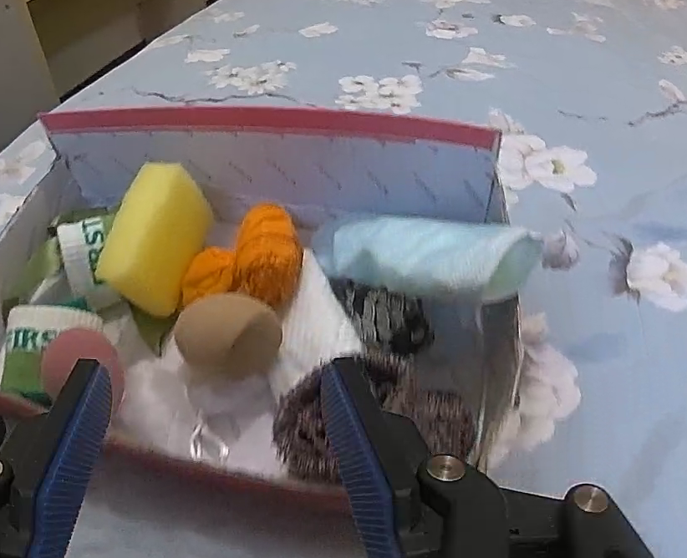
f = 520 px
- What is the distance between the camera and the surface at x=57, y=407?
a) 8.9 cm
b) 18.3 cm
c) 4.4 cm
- a) 8.9 cm
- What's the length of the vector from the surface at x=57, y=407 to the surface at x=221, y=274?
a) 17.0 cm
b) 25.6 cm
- a) 17.0 cm
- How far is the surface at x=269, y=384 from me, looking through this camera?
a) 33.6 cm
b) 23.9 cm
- b) 23.9 cm
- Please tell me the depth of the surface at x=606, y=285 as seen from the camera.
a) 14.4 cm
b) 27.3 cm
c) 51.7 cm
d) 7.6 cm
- b) 27.3 cm
